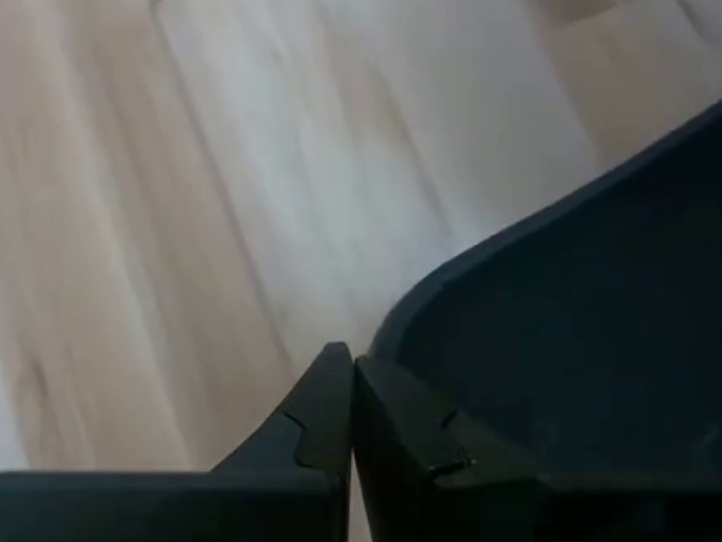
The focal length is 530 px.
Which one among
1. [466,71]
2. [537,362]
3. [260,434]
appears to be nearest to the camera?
[260,434]

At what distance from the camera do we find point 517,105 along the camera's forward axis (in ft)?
0.50

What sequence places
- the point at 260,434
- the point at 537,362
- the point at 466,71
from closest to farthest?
the point at 260,434
the point at 537,362
the point at 466,71

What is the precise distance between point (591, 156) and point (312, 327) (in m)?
0.09

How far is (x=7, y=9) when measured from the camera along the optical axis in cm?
15.7

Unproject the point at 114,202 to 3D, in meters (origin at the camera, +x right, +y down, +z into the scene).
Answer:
(-0.072, -0.020, 0.147)

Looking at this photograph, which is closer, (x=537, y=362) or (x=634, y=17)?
(x=537, y=362)

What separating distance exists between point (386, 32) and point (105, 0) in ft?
0.29

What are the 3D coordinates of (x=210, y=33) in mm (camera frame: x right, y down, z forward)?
(-45, -72, 156)

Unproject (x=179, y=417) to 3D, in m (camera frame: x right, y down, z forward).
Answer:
(-0.048, 0.039, 0.138)

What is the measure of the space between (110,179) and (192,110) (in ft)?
0.10

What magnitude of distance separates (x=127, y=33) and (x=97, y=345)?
0.312 feet

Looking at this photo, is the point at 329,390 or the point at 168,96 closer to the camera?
the point at 329,390

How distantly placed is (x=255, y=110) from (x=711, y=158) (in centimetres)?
12.1

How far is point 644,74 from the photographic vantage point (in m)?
0.15

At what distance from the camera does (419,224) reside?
147 millimetres

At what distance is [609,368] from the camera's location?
13.4 cm

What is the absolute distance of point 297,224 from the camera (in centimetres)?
14.7

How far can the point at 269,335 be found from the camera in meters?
0.14

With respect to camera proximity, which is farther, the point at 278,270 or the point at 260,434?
the point at 278,270

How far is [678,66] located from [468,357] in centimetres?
10.0

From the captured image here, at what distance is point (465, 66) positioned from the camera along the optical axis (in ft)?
0.51

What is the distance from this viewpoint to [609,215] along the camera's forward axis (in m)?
0.14
